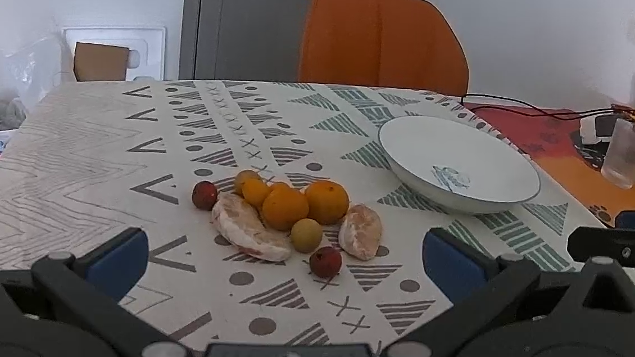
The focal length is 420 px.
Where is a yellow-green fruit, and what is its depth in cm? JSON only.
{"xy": [305, 232], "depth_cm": 33.4}
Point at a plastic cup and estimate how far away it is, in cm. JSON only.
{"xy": [630, 148], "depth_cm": 52.7}
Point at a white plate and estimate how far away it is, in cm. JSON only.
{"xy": [452, 163], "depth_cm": 50.9}
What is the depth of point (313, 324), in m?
0.267
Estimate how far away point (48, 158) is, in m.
0.391
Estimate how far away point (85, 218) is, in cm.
32.3
